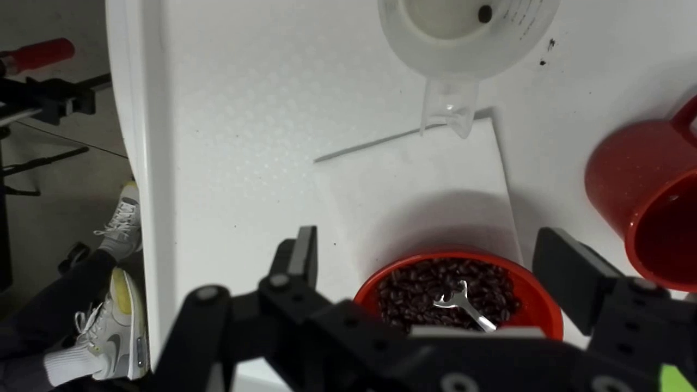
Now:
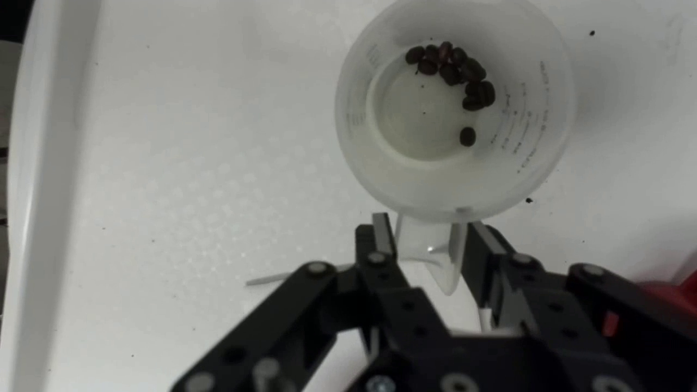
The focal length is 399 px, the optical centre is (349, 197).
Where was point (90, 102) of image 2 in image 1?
[169, 26]
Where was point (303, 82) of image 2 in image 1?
out of view
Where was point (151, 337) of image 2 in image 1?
[247, 211]
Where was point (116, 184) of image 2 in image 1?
[201, 93]
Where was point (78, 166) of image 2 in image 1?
[169, 82]
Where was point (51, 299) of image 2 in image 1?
[168, 190]
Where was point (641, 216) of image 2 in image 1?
[642, 63]
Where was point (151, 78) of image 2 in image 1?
out of view
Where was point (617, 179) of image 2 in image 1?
[621, 33]
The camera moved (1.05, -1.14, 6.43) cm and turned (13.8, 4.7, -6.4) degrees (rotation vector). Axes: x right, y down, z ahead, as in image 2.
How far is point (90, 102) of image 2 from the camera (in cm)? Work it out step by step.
Same point in image 1: (169, 26)
Lens distortion: small
Corrected for the turn = (169, 26) rotated by (-13.8, -4.7, 6.4) degrees = (158, 107)
Shift in x = 158 − 90 = 68 px
Pixels from centre = 158 − 349 = -191 px
Depth = (focal length × move right − pixels from centre × move ahead) ÷ shift = (399 × 1.05 − (-191) × 6.43) ÷ 68 = (418.95 − (-1228.13)) ÷ 68 = 1647.08 ÷ 68 = 24.2 cm
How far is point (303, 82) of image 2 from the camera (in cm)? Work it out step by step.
Same point in image 1: out of view, so can't triangulate
Depth ≈ 22.9 cm
